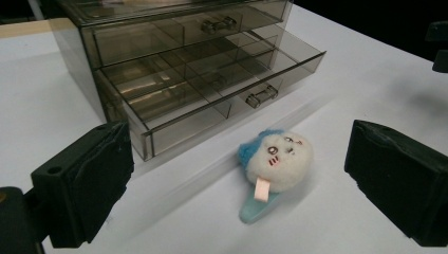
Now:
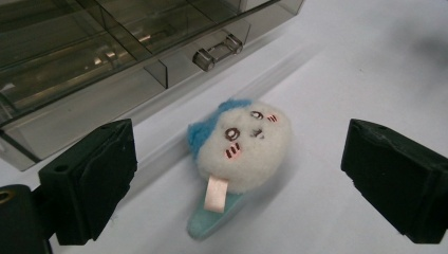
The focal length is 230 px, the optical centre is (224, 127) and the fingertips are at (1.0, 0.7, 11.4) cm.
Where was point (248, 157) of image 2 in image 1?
[284, 165]
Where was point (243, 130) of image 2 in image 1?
[280, 148]
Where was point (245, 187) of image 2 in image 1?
[281, 187]
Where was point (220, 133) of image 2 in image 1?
[264, 149]
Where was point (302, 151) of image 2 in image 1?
[320, 171]
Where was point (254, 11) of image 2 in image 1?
[285, 71]
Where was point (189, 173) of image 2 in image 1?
[239, 178]
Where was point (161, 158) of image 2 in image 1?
[218, 167]
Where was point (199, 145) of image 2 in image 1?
[249, 157]
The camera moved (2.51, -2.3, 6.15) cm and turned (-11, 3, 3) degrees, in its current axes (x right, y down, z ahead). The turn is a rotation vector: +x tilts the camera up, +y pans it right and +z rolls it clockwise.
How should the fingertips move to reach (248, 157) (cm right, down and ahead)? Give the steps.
Match in image 1: (284, 165)
Lens distortion: small
With the camera's turn undone = (284, 165) rotated by (11, -3, -3) degrees = (271, 118)
Disparity in y = 118 - 157 = -39 px
Pixels from centre = 118 - 127 = -9 px
Depth = (focal length * move down - pixels from centre * move ahead) / disparity = (230 * (-2.3) - (-9) * 6.15) / (-39) = (-529 - (-55.35)) / (-39) = -473.65 / (-39) = 12.1 cm
Right of the camera = (x - centre x) * depth / focal length = (248 - 224) * 12.1 / 230 = 1.3 cm
Down from the camera = (y - centre y) * depth / focal length = (157 - 127) * 12.1 / 230 = 1.6 cm
Offset = (right, down, depth) - fingertips = (1.3, 1.6, 12.1) - (1.0, 0.7, 11.4) = (0.3, 0.9, 0.7) cm
Between the fingers? maybe
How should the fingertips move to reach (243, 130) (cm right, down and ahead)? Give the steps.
Match in image 1: (280, 148)
Lens distortion: small
With the camera's turn undone = (280, 148) rotated by (11, -3, -3) degrees = (267, 101)
Disparity in y = 101 - 130 = -29 px
Pixels from centre = 101 - 127 = -26 px
Depth = (focal length * move down - pixels from centre * move ahead) / disparity = (230 * (-2.3) - (-26) * 6.15) / (-29) = (-529 - (-159.9)) / (-29) = -369.1 / (-29) = 12.7 cm
Right of the camera = (x - centre x) * depth / focal length = (243 - 224) * 12.7 / 230 = 1.0 cm
Down from the camera = (y - centre y) * depth / focal length = (130 - 127) * 12.7 / 230 = 0.2 cm
Offset = (right, down, depth) - fingertips = (1.0, 0.2, 12.7) - (1.0, 0.7, 11.4) = (0.0, -0.5, 1.3) cm
Between the fingers? maybe
